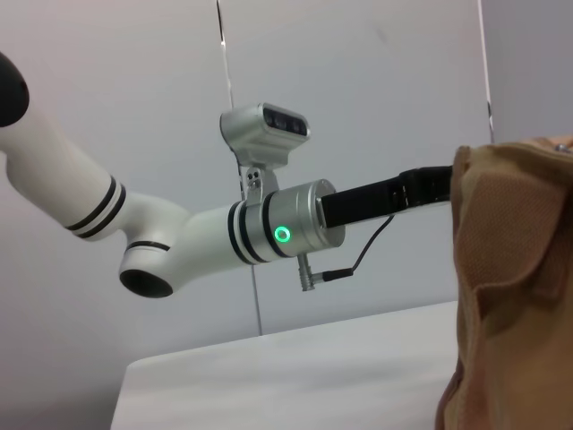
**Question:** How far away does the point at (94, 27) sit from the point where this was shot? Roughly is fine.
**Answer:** The camera is 76 cm from the point at (94, 27).

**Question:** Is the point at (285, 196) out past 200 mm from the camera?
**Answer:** yes

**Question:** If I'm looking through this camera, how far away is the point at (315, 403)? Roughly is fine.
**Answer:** Somewhere near 60 cm.

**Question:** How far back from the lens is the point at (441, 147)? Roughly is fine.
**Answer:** The depth is 87 cm.

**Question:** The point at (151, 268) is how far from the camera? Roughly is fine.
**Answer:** 51 cm or so.

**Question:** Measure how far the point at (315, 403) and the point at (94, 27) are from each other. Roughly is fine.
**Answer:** Straight line: 58 cm.

